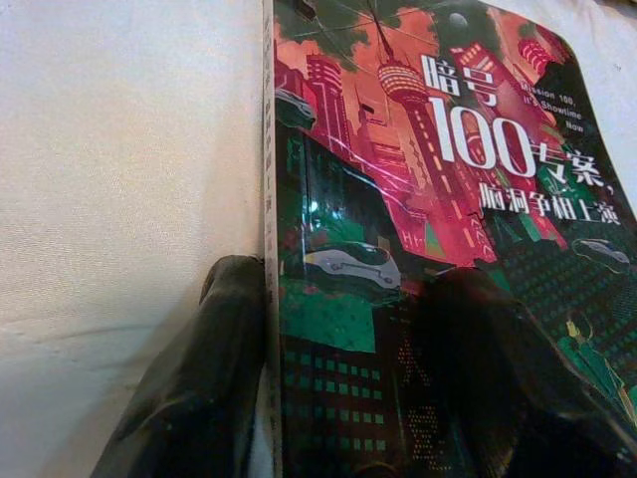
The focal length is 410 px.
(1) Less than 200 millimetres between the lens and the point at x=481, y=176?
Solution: Yes.
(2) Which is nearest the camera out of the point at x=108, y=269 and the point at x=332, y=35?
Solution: point at x=108, y=269
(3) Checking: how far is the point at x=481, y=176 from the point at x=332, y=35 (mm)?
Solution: 63
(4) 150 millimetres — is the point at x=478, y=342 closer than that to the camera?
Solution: Yes.
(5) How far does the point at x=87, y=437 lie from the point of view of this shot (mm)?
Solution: 79
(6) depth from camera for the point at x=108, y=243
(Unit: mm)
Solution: 94
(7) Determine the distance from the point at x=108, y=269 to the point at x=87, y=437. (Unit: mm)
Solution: 35
